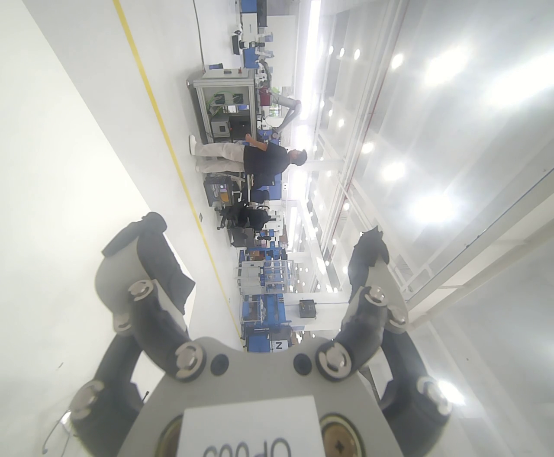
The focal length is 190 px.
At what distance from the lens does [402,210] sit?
13.498 feet

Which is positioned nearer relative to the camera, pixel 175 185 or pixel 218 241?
pixel 175 185

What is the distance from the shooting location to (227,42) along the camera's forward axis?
4829 mm

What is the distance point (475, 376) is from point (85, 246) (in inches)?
226.80

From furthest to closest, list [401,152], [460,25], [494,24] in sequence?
[401,152]
[460,25]
[494,24]

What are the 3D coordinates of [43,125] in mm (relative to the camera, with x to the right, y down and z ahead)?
(-350, -160, 303)

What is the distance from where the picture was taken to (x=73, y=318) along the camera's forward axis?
33.8 centimetres

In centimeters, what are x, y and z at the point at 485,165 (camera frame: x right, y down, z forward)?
(300.6, -83.8, 265.3)

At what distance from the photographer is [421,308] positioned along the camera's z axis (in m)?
4.23

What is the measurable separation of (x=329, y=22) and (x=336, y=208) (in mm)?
4514

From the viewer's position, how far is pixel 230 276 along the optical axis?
4.86m

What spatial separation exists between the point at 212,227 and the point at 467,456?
6.02 meters

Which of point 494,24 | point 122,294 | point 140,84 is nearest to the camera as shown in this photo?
point 122,294

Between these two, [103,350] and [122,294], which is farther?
[103,350]

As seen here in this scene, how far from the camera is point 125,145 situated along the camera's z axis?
1471 millimetres

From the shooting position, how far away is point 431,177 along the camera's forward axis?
11.180ft

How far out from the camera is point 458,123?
113.39 inches

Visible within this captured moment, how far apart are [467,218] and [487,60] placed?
2.07 meters

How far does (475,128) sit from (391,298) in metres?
4.10

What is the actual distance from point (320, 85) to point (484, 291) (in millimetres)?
5805

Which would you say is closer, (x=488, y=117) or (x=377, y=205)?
(x=488, y=117)

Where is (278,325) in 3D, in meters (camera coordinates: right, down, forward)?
(0.357, 3.042, 5.954)

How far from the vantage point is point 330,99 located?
5.55m
